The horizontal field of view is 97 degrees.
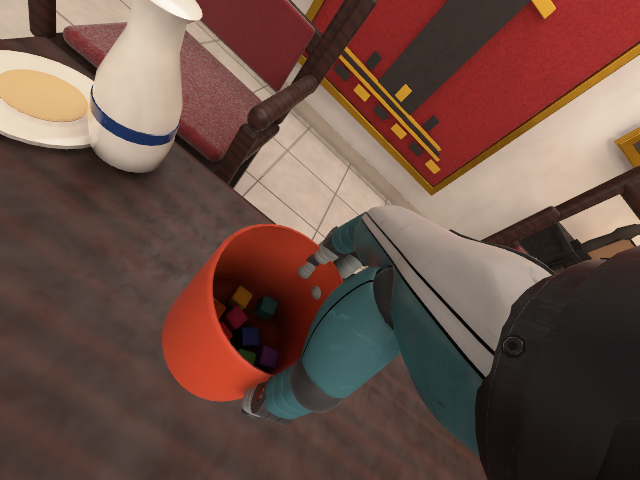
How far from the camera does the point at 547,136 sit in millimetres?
2091

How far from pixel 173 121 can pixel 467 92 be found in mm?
2122

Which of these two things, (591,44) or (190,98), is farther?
(591,44)

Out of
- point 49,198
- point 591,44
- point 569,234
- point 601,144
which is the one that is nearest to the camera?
point 49,198

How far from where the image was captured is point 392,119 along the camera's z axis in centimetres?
216.8

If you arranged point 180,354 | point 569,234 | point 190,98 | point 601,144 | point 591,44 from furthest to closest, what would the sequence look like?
point 569,234 > point 601,144 > point 591,44 > point 190,98 > point 180,354

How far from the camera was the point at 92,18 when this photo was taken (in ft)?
5.255

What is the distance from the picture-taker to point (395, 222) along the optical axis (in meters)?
0.108

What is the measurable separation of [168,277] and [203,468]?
0.243 m

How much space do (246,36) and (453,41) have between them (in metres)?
1.365

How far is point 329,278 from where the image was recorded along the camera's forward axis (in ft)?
0.644

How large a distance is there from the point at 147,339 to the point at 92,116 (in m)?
0.304

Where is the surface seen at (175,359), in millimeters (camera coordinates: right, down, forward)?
(-86, 71, 167)

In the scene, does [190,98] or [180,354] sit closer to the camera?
[180,354]

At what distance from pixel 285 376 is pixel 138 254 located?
377mm

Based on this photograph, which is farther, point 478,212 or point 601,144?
point 478,212

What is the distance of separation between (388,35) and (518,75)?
86.9 cm

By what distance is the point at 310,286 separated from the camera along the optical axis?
0.690ft

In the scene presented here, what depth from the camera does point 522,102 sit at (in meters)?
1.868

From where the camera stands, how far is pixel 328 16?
188.6 cm

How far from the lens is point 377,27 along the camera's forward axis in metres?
1.846

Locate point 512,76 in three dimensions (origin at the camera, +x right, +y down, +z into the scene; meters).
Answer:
(1.233, -1.047, 1.800)

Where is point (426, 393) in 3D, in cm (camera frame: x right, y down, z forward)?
(2.5, 3.6, 6.6)
